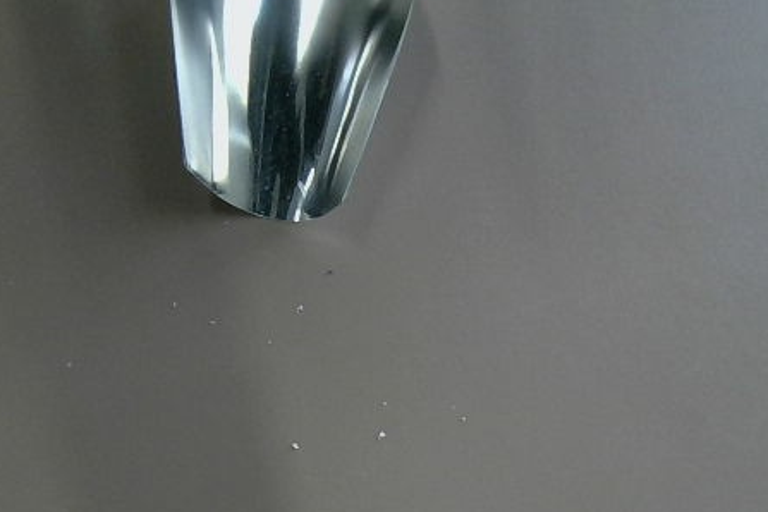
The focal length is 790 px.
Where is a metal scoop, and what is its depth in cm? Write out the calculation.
Position in the image: (289, 31)
Opposite edges: (177, 83), (387, 83)
Apparent size = 387 - 177 = 210 px
Actual size: about 8.4 cm
Distance from the camera = focal length * actual size / apparent size = 790 * 8.4 / 210 = 31.6 cm
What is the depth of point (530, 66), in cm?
35.0
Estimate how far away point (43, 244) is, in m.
0.349
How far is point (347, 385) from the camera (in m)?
0.358
